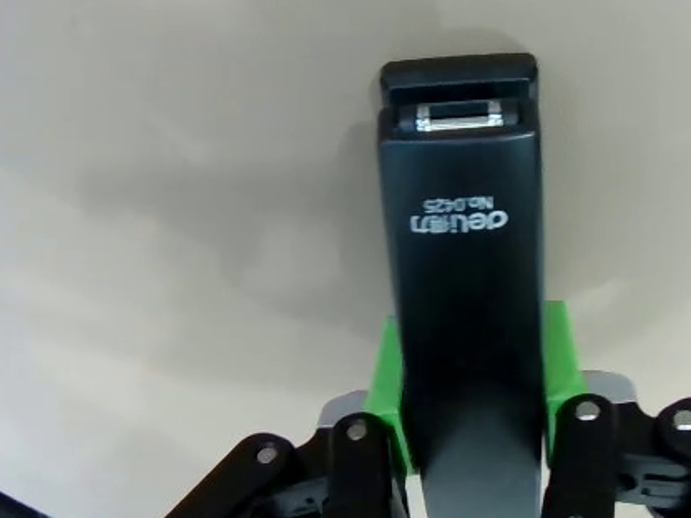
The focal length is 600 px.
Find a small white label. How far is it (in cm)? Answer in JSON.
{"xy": [449, 216], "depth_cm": 9.9}
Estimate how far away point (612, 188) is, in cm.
14.3
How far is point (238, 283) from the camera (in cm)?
16.6
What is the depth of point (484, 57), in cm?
11.6
